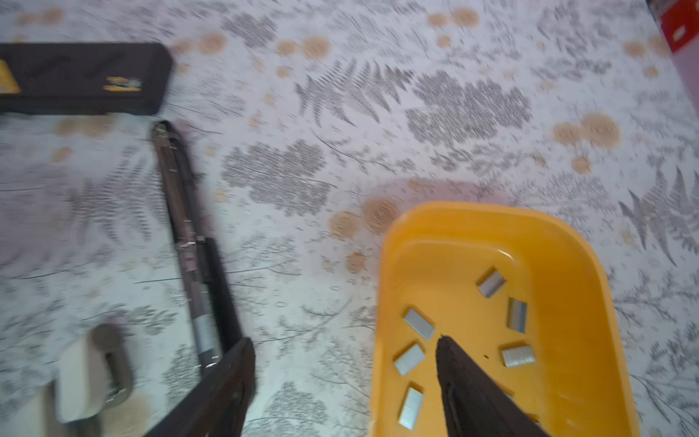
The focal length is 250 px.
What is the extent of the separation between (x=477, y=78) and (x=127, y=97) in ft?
1.41

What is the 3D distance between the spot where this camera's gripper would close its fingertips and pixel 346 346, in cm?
15.0

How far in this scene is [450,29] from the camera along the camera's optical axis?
0.34 metres

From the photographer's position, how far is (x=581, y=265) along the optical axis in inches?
7.38

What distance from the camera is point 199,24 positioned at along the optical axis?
357 mm

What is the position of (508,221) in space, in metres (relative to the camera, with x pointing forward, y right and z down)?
(0.204, 0.135, 0.007)

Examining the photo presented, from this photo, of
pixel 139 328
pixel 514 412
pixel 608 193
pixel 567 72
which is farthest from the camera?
pixel 567 72

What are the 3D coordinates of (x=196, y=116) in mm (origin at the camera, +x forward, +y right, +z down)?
(309, -187, -113)

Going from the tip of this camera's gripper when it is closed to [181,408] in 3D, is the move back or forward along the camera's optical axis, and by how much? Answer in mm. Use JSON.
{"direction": "back", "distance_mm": 32}

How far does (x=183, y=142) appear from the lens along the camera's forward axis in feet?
0.97

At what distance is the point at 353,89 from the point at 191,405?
32.4 cm

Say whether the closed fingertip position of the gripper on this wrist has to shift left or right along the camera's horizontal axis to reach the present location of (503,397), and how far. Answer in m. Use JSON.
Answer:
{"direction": "right", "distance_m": 0.043}

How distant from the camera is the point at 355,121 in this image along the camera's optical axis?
302 mm

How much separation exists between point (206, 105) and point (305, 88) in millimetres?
128

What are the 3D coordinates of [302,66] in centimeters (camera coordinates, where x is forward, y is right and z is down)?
(32.9, -5.7, -18.3)

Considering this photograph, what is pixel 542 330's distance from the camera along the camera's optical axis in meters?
0.22

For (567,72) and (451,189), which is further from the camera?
(567,72)

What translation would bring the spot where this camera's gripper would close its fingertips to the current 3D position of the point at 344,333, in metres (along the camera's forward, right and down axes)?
(0.137, 0.000, 0.056)

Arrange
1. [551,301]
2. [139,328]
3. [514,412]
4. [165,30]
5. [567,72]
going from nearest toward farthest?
[514,412] < [551,301] < [139,328] < [567,72] < [165,30]

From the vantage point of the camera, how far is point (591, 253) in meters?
0.18

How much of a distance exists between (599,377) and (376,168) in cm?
23.9

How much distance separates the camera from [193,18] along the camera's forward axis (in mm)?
361

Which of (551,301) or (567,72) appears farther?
(567,72)

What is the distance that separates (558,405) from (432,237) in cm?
15.8

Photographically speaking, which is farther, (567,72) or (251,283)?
(567,72)

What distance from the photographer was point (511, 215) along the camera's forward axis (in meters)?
0.20

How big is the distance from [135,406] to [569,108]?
0.55 metres
